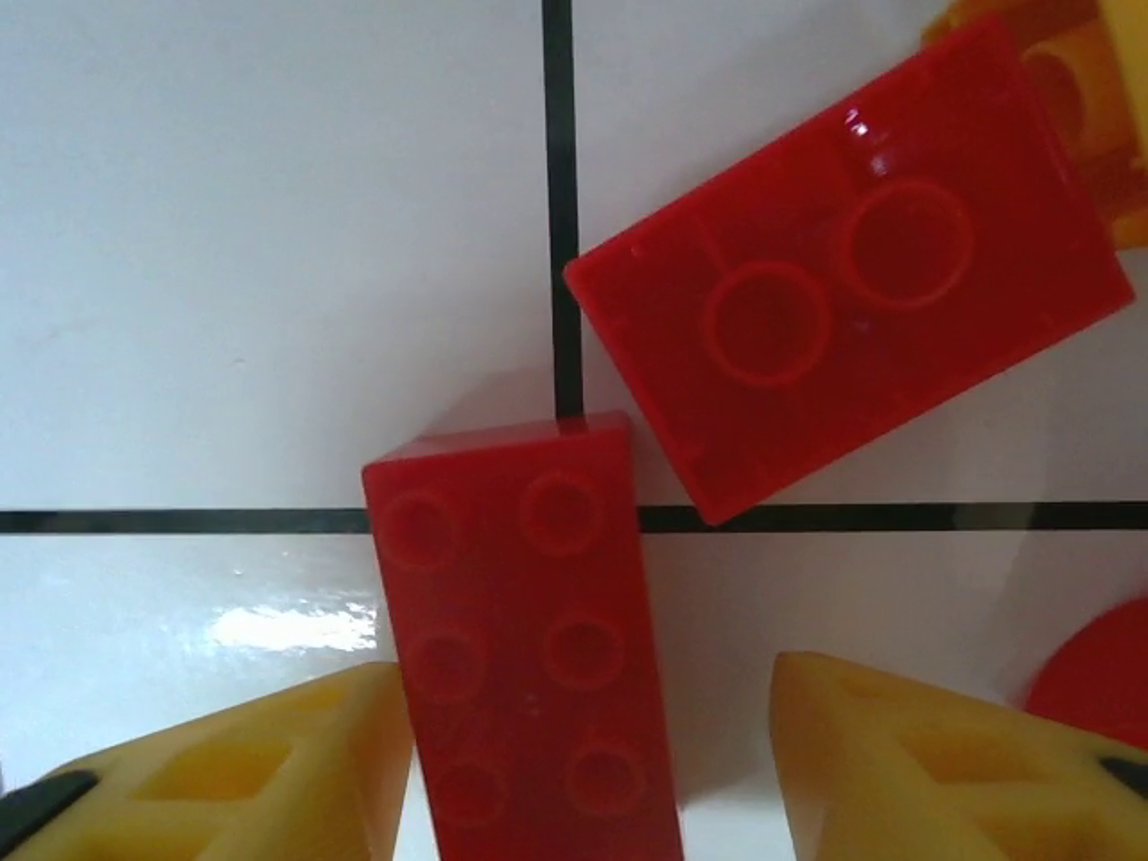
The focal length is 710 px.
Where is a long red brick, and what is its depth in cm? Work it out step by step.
Location: (530, 648)
Edge pixels: (402, 667), (653, 635)
Span in pixels = √((653 − 402)² + (667 − 635)²) = 253 px
Actual span ≈ 3.0 cm
Depth = focal length × actual span / span in pixels = 710 × 3.0 / 253 = 8.4 cm
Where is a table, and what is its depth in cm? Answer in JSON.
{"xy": [271, 235], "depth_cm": 9.8}
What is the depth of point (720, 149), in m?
0.092
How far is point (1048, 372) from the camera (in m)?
0.093
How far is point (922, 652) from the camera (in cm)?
10.0
